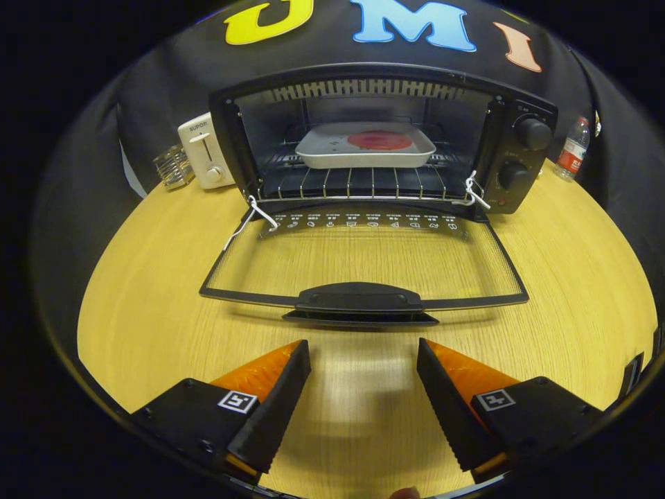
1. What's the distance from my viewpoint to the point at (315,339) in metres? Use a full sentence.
Seen from the camera, the point at (315,339) lies at a depth of 0.167 m.
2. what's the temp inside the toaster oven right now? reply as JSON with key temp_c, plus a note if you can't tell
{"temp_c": null, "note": "can't tell the oven's temperature from a photo"}
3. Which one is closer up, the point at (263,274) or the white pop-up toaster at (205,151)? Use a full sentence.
Depth-wise, of the point at (263,274) and the white pop-up toaster at (205,151), the nearer is the point at (263,274).
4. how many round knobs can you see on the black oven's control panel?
There are two knobs visible on the panel.
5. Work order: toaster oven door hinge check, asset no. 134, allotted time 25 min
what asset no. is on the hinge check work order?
asset no. 134
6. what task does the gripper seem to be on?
putting a tray in or taking it out of a toaster oven
